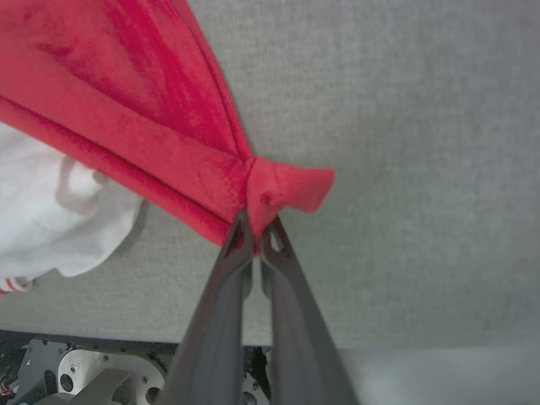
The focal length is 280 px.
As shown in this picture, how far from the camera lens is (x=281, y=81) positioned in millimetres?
109

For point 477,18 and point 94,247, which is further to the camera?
point 94,247

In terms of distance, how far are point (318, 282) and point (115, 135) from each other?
0.104 meters

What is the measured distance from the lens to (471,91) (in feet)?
0.338

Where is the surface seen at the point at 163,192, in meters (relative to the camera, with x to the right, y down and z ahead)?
(-0.045, -0.004, 0.112)

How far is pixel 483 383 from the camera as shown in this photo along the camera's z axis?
4.89 inches

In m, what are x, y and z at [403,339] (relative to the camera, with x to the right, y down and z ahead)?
(0.057, 0.059, 0.121)

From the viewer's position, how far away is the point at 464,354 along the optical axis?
120mm

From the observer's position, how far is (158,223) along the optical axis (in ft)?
0.401

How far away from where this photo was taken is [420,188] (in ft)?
0.358

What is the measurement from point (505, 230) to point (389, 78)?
0.073m

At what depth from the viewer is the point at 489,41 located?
100 mm

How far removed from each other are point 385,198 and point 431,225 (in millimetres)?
21

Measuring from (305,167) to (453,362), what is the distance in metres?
0.108

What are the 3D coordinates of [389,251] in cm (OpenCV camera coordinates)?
(4.8, 2.0, 11.4)

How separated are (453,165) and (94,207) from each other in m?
0.145

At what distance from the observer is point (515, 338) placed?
115 mm

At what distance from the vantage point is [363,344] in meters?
0.124

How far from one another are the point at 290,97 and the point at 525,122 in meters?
0.087
